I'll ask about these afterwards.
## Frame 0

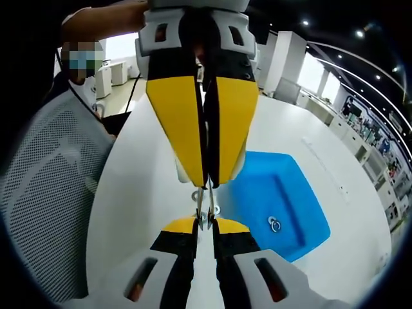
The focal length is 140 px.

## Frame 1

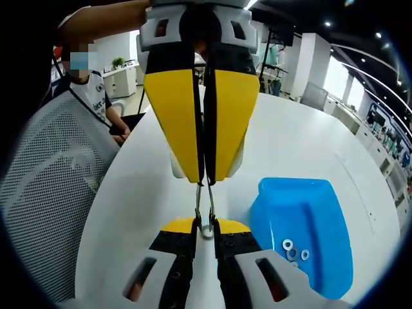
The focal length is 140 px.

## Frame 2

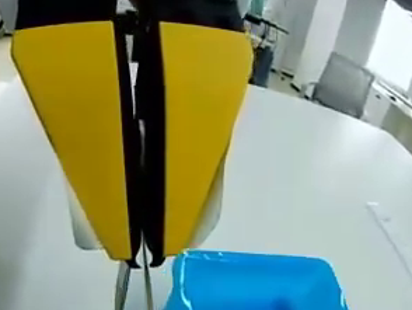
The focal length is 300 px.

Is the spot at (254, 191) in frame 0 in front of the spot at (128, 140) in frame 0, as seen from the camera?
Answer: Yes
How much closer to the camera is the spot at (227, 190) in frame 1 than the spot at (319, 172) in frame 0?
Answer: 10.2 cm
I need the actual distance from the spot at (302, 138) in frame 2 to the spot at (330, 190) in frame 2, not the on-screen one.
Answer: ~16.2 cm
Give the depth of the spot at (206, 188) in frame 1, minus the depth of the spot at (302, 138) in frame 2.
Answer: -37.2 cm
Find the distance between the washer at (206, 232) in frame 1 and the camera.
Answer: ~13.8 cm
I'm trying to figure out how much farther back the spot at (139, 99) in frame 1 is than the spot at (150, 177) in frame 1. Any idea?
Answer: ~216.4 cm
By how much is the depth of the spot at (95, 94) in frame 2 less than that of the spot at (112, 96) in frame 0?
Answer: 221.0 cm
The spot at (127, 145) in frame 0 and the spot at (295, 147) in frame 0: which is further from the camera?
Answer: The spot at (295, 147) in frame 0
